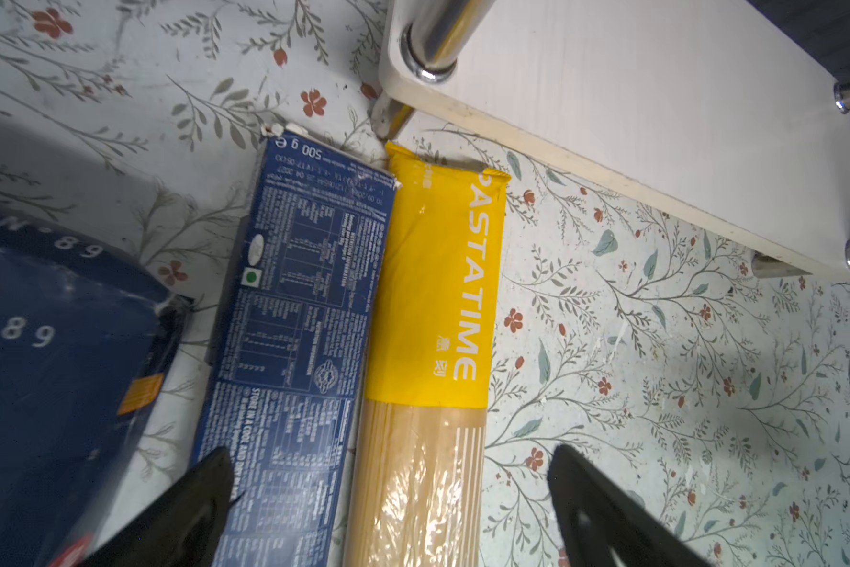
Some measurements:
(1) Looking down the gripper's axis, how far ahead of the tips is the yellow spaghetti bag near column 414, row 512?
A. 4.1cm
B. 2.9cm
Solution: A
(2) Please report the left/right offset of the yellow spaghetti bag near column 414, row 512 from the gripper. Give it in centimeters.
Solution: 1.3cm right.
